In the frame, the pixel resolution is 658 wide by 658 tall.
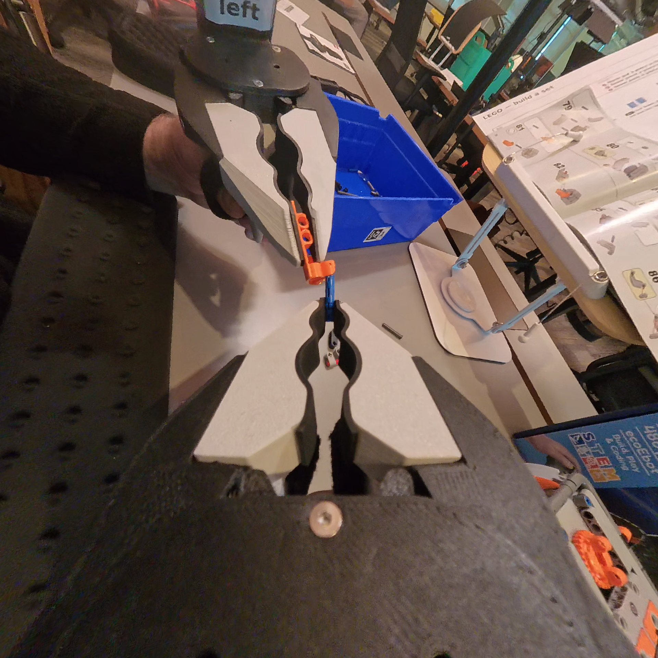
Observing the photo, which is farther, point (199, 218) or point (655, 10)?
point (655, 10)

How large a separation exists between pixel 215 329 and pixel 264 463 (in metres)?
0.22

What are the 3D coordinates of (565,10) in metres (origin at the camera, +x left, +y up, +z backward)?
(-1.275, 1.716, -1.487)

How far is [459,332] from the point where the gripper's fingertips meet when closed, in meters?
0.34

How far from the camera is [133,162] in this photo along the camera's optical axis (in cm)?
25.3

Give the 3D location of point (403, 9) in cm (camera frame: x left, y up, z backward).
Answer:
(-53.0, 228.5, -197.2)

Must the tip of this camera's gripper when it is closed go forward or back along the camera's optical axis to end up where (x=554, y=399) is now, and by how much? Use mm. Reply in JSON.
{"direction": "forward", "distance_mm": 307}

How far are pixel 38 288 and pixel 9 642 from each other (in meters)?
0.19

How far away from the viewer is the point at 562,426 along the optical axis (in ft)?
1.04

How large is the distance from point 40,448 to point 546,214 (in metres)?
0.48

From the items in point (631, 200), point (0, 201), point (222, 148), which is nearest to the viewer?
point (222, 148)

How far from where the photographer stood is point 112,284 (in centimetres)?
22.0

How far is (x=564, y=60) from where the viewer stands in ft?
13.62

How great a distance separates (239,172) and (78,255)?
0.18 metres

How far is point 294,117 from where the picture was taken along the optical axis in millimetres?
162

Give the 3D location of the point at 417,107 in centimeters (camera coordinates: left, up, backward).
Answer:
(-75.2, 188.9, -235.3)

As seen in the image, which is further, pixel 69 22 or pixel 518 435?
pixel 69 22

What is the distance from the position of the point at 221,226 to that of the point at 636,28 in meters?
7.63

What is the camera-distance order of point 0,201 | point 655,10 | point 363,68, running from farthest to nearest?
point 655,10, point 363,68, point 0,201

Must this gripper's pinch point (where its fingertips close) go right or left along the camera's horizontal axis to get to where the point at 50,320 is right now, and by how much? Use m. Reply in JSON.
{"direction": "left", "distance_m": 0.192}

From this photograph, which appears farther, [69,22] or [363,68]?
[69,22]

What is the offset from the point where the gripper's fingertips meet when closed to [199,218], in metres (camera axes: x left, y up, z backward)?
(0.150, 0.113, -0.167)

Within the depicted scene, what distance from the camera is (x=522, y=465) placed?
62 mm

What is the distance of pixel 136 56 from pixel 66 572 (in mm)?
545

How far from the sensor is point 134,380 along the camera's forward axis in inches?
7.69

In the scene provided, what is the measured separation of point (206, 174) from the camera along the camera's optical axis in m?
0.17

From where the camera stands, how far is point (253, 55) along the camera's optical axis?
0.552 ft
